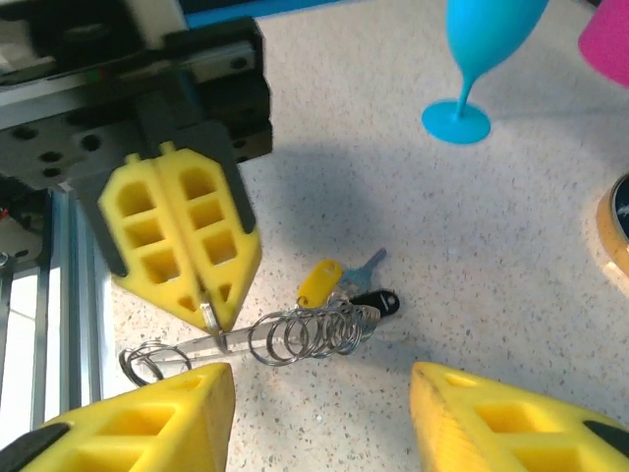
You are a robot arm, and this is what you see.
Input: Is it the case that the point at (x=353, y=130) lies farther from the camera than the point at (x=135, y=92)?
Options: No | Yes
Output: Yes
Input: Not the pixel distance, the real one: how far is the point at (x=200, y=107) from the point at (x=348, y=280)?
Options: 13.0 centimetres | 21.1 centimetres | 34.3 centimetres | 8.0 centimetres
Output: 21.1 centimetres
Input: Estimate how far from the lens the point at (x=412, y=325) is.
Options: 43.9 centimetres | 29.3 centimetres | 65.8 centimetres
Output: 29.3 centimetres
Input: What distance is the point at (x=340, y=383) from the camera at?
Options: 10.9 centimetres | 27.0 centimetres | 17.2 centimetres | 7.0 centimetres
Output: 27.0 centimetres
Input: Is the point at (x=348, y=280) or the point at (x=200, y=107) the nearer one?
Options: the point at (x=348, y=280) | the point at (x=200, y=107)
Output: the point at (x=200, y=107)
